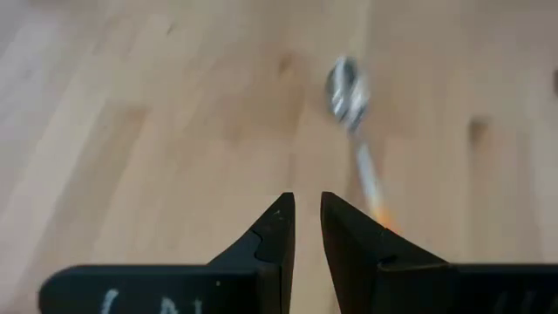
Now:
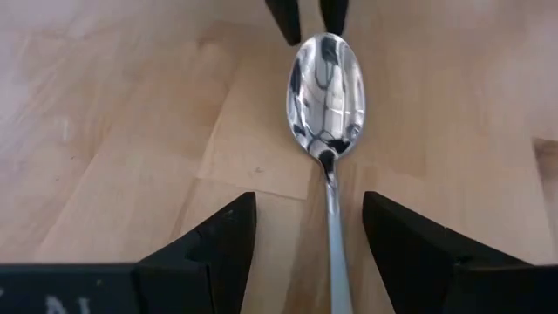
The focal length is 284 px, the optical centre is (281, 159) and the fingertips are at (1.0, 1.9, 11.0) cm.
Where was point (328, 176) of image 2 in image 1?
[354, 134]
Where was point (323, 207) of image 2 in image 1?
[353, 157]
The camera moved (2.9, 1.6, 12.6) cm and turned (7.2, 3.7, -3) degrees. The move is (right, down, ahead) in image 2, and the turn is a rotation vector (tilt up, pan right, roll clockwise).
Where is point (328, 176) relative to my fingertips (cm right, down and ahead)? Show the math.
In image 1: (354, 134)
Lens distortion: too large to triangulate
Depth by eye ≈ 10.3 cm
Right of the camera = (x - centre x) · depth / focal length = (328 - 281) · 10.3 / 284 = 1.7 cm
Down from the camera = (y - centre y) · depth / focal length = (176 - 159) · 10.3 / 284 = 0.6 cm
From the fingertips = (right, down, depth) - fingertips = (1.7, 0.6, 10.3) - (1.0, 1.9, 11.0) = (0.7, -1.3, -0.7) cm
Between the fingers? maybe
